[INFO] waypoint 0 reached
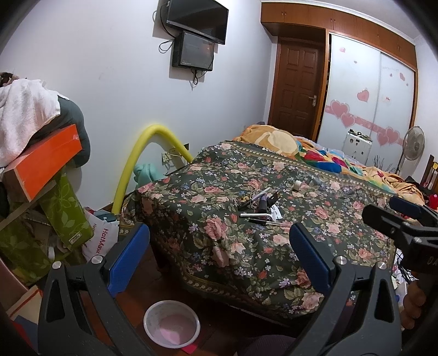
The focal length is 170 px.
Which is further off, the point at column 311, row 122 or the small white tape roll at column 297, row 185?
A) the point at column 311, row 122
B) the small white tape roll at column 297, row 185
A
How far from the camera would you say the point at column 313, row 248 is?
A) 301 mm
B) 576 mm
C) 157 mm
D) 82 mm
D
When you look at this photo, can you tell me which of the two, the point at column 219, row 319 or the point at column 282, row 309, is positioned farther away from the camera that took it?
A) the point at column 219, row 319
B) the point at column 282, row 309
A
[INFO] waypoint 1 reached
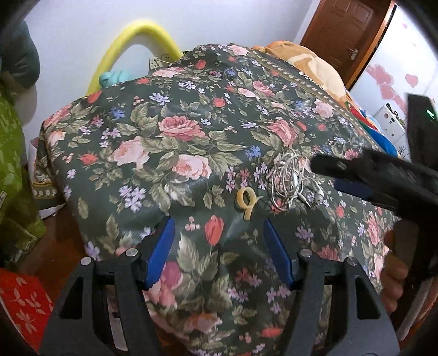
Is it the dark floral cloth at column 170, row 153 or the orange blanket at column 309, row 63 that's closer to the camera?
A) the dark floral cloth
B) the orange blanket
A
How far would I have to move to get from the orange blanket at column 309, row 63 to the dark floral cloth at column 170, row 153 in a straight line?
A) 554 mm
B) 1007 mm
A
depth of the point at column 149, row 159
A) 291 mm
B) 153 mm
B
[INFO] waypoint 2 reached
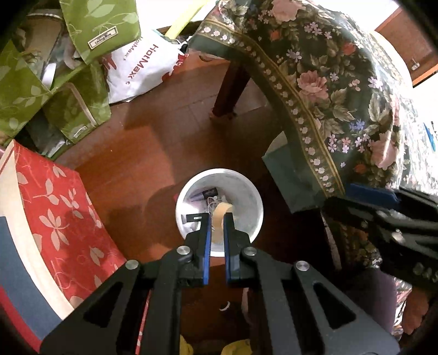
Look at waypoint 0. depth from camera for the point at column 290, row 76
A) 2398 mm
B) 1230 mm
A
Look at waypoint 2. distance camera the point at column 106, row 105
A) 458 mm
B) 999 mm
A
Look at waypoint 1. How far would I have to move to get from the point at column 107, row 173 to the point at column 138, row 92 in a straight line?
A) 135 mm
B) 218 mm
A
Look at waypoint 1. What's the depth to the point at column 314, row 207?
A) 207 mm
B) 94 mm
A
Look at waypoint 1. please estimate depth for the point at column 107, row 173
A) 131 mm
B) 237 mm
A
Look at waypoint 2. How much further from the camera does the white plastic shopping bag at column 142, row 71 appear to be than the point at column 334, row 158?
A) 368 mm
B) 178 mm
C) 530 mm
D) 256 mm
D
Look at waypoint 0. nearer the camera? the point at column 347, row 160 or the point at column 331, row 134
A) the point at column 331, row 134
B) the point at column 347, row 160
B
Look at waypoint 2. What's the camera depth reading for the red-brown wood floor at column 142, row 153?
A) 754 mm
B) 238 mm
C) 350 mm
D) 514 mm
D
